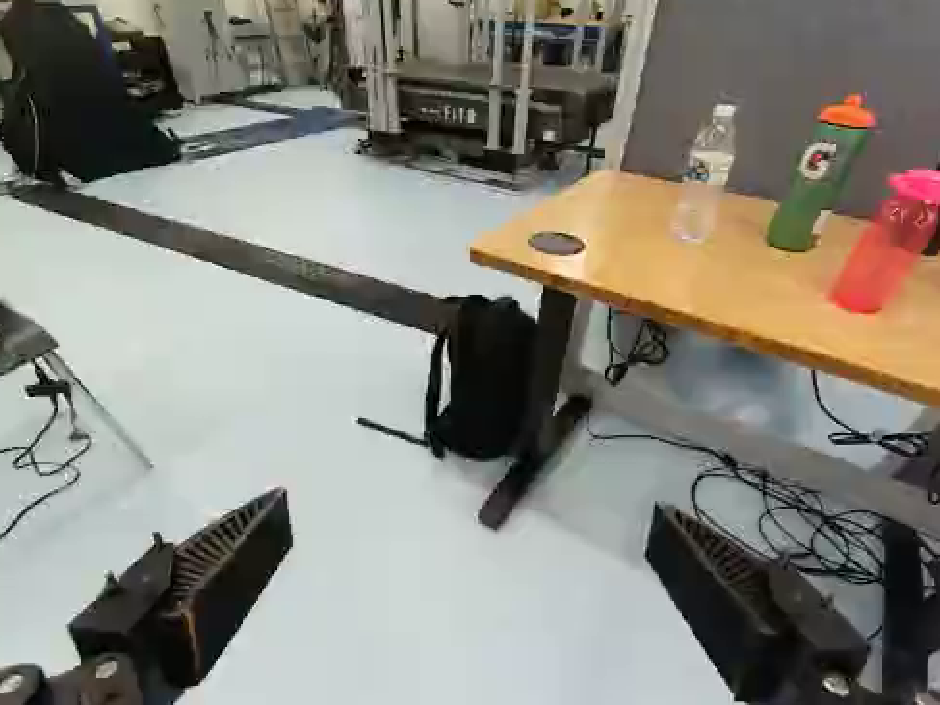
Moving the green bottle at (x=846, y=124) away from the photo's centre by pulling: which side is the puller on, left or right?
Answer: right
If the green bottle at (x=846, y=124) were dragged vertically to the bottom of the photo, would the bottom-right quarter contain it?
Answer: yes
